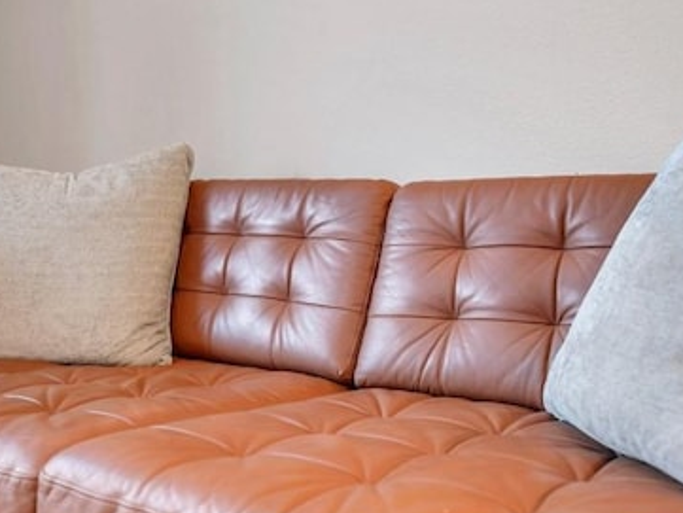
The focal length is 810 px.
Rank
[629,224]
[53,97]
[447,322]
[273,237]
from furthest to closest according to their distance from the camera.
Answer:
[53,97] > [273,237] > [447,322] > [629,224]

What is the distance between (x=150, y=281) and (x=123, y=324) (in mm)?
107

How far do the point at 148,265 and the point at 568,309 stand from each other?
2.86 ft

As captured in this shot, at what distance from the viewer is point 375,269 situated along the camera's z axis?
1.54 m

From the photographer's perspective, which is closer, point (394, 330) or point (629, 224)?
point (629, 224)

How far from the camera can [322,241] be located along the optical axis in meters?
1.60

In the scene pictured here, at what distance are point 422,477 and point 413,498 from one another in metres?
0.07

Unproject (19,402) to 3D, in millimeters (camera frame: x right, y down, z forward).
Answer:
(-489, 221, 1258)

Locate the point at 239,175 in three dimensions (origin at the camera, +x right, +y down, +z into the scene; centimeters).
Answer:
(-26, -21, 209)

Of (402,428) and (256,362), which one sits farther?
(256,362)

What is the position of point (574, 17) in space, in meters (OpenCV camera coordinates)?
(0.45, -0.46, 1.52)

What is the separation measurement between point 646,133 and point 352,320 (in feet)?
2.10

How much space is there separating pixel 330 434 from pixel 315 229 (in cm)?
60

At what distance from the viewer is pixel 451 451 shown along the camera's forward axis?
1.03 meters

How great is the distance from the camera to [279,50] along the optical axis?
6.54 feet

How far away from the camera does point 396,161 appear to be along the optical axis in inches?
70.8

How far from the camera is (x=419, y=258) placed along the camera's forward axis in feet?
4.84

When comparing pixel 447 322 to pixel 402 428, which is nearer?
pixel 402 428

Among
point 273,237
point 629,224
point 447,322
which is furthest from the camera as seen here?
point 273,237

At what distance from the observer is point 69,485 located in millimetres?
976

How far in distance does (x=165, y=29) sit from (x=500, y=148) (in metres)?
1.10

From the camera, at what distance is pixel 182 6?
220cm

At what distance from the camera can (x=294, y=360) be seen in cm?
154
